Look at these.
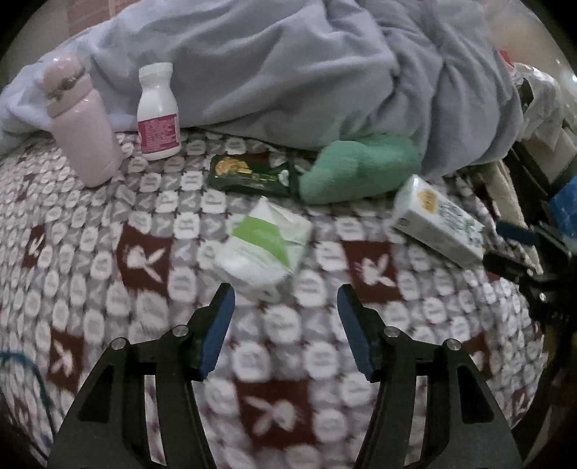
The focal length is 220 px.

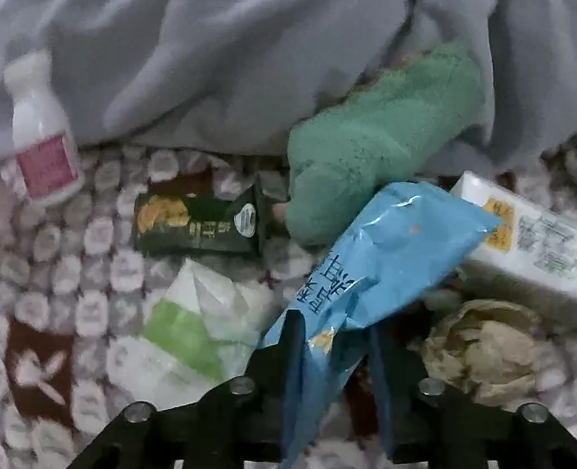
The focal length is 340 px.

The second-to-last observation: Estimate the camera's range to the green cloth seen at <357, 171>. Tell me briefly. Roughly 7.0 inches from the viewpoint.
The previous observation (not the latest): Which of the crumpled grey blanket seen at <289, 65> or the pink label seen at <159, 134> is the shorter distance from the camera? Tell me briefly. Pretty sure it's the crumpled grey blanket.
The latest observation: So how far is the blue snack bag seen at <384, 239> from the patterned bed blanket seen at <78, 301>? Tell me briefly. approx 7.1 inches
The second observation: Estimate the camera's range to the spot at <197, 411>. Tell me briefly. Its depth is about 2.9 inches.
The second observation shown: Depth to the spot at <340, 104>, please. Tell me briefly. 6.6 inches, roughly.
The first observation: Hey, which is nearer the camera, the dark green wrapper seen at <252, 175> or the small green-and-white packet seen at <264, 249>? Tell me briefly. That would be the small green-and-white packet.
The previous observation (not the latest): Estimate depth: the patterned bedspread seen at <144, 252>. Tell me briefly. The camera is 6.2 inches from the patterned bedspread seen at <144, 252>.
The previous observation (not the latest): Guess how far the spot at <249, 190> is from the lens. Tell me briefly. It's roughly 8.0 inches from the lens.
